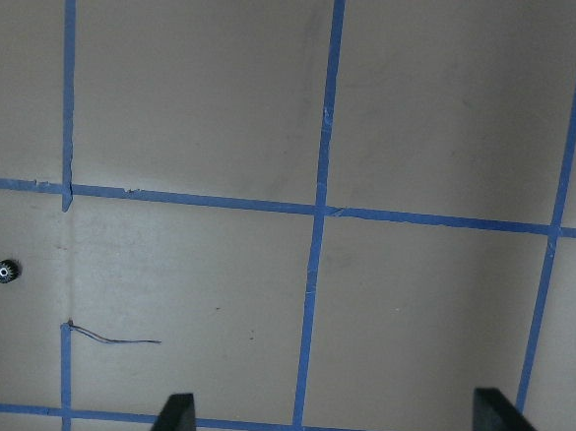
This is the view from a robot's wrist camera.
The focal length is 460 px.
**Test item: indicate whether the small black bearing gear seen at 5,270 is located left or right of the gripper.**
Left

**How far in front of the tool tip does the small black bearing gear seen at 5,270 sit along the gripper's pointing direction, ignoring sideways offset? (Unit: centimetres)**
28.4 cm

